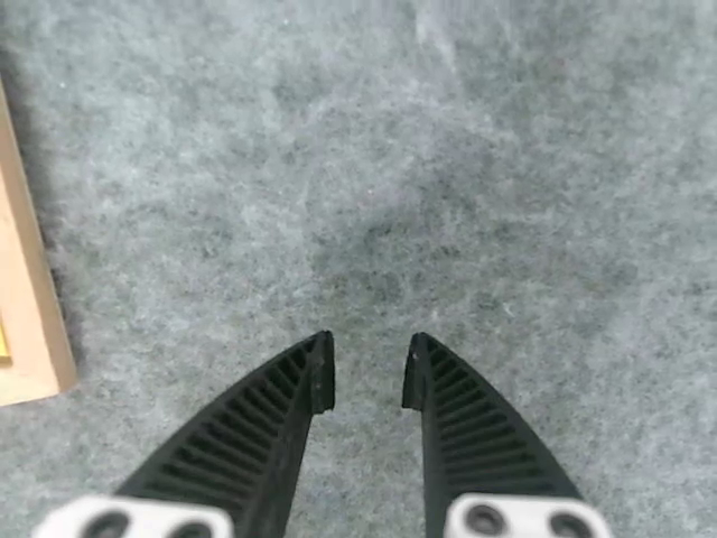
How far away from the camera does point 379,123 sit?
0.13 m

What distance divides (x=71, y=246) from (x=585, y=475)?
15.6cm

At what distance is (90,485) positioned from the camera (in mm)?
140

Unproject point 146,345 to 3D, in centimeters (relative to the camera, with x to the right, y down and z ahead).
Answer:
(-6.0, 2.1, 13.7)

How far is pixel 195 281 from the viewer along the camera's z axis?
0.445ft

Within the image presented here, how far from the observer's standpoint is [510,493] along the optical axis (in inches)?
3.19

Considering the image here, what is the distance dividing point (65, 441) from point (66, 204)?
0.211 ft

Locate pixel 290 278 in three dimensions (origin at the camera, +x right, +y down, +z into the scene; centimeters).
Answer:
(-2.1, 0.2, 13.6)

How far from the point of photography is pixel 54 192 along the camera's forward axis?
0.432 ft

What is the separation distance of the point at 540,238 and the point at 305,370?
74 mm

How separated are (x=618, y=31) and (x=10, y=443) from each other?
0.648ft

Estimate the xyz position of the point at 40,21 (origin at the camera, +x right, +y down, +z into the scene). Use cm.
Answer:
(-8.3, -6.3, 12.7)

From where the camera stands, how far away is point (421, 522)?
0.477 ft

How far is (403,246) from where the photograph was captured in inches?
5.39

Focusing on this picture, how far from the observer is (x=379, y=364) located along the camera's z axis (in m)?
0.14

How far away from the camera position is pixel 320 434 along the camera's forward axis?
0.14 m

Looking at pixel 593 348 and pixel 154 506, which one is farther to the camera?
pixel 593 348

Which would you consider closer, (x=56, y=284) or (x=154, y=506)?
(x=154, y=506)

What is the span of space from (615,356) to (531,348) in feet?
0.08

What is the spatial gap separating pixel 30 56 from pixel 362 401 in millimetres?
125
